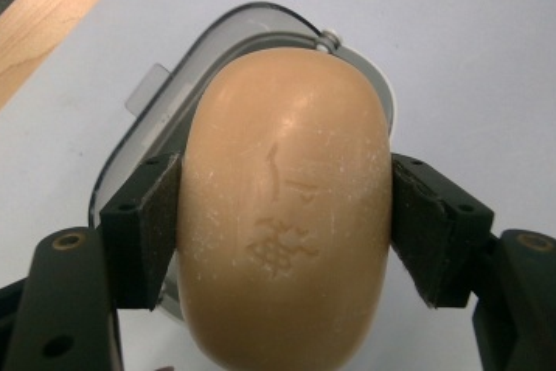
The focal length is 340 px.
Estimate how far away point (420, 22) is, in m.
0.188
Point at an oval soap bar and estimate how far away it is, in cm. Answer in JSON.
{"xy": [284, 191], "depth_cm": 8.0}
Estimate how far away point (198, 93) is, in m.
0.151
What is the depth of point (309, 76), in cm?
9.0
